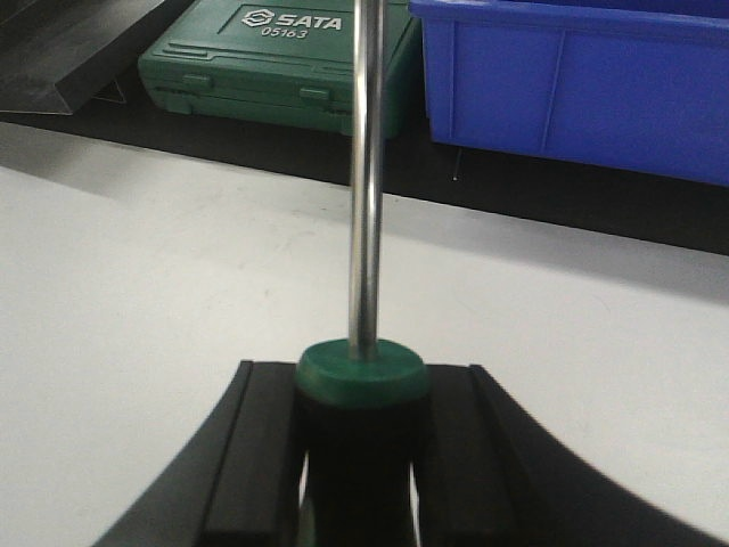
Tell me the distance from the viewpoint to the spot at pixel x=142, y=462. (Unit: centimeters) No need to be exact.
Estimated at 48 centimeters.
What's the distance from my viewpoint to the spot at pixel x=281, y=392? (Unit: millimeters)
Estimated at 105 millimeters.
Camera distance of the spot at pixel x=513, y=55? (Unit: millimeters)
I'd estimate 549 millimeters.
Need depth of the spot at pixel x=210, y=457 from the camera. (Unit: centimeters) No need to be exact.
It's about 9 centimeters away.
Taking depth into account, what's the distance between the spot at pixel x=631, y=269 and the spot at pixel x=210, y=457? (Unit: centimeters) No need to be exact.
Straight line: 57 centimeters.
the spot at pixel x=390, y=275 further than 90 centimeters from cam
no
